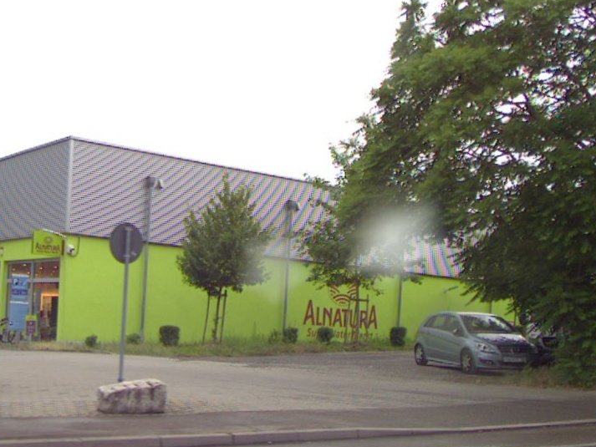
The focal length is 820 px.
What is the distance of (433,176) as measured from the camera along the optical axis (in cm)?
1956

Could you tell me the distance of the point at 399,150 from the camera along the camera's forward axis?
21643 millimetres

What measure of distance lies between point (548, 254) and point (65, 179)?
665 inches

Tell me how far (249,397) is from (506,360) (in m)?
10.8

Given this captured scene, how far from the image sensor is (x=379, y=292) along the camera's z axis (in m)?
41.9

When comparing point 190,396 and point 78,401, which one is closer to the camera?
point 78,401

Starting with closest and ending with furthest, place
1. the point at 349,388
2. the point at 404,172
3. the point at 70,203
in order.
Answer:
the point at 349,388 → the point at 404,172 → the point at 70,203

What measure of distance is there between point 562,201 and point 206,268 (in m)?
11.7

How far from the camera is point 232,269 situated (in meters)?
28.2

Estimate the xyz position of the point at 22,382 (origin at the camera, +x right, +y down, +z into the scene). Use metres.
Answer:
(-4.58, 2.53, 13.11)

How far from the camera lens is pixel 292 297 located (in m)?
37.7

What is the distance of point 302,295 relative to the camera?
38189 millimetres

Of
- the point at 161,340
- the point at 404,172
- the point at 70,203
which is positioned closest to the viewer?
the point at 404,172

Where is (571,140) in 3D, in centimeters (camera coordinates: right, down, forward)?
(639, -183, 2218)

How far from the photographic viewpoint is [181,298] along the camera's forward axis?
3340 cm

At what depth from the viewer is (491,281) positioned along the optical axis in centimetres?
2243

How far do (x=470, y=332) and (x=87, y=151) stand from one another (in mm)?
15487

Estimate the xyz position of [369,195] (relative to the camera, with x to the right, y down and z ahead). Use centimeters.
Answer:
(172, -65, 2218)

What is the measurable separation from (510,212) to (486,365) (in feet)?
16.4

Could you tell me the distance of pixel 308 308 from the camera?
126 ft

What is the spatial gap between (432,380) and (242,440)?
29.7 feet

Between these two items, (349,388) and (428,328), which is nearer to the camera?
(349,388)

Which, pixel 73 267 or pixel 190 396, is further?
pixel 73 267
